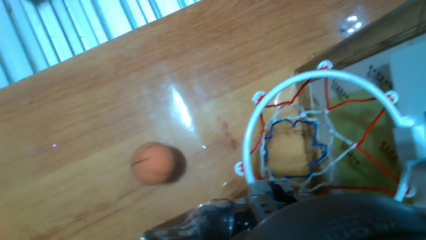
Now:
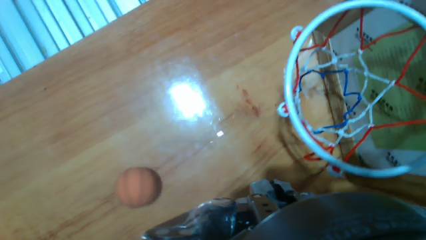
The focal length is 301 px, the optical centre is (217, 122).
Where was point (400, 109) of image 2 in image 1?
[366, 165]
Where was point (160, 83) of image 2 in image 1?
[145, 108]
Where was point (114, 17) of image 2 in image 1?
[106, 39]
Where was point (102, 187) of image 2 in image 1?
[77, 204]
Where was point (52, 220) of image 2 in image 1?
[25, 231]
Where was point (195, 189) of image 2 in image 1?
[167, 215]
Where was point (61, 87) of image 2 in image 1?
[47, 102]
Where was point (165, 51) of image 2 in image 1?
[152, 77]
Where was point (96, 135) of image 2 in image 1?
[76, 152]
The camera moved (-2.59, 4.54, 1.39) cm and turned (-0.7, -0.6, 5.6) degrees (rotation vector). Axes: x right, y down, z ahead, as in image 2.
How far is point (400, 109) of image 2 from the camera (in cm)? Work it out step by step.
Same point in image 1: (366, 165)
Lens distortion: small
With the camera's turn undone = (366, 165) rotated by (0.7, 0.6, -5.6) degrees = (373, 147)
Shift in y = 147 - 109 = 38 px
Pixels from centre = 147 - 122 = 25 px
Depth = (focal length * move down - pixels from centre * move ahead) / shift = (301 * 4.54 - 25 * 1.39) / 38 = (1366.54 - 34.75) / 38 = 1331.79 / 38 = 35.0 cm
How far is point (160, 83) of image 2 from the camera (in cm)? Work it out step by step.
Same point in image 1: (145, 108)
Lens distortion: small
With the camera's turn undone = (145, 108) rotated by (0.7, 0.6, -5.6) degrees = (147, 111)
Shift in y = 111 - 83 = 28 px
Pixels from centre = 111 - 122 = -11 px
Depth = (focal length * move down - pixels from centre * move ahead) / shift = (301 * 4.54 - (-11) * 1.39) / 28 = (1366.54 - (-15.29)) / 28 = 1381.83 / 28 = 49.4 cm
